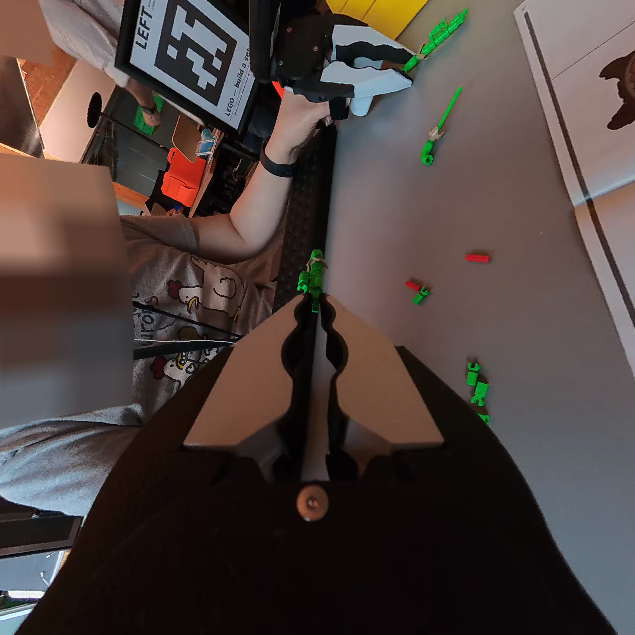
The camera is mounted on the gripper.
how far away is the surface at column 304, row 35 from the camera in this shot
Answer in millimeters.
304mm
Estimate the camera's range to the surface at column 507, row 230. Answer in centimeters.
17.7cm
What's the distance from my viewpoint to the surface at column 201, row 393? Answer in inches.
3.0in
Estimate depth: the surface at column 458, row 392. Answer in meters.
0.175m
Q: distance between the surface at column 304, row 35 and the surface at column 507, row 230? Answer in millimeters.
325mm
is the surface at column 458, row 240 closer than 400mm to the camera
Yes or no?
yes
